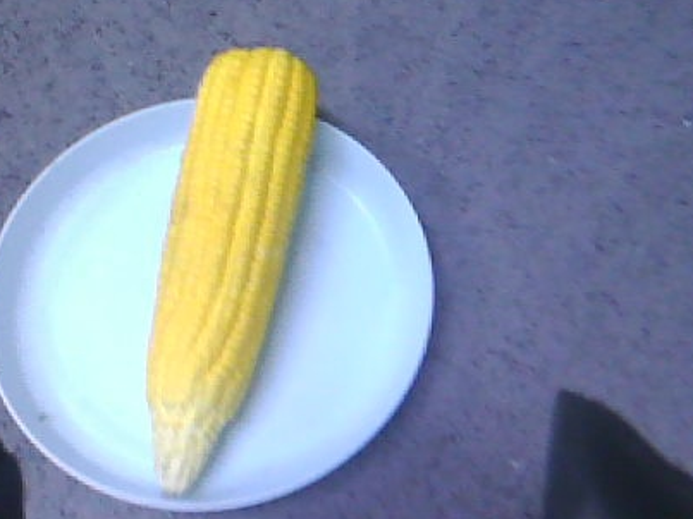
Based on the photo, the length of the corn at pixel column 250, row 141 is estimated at eighteen centimetres.
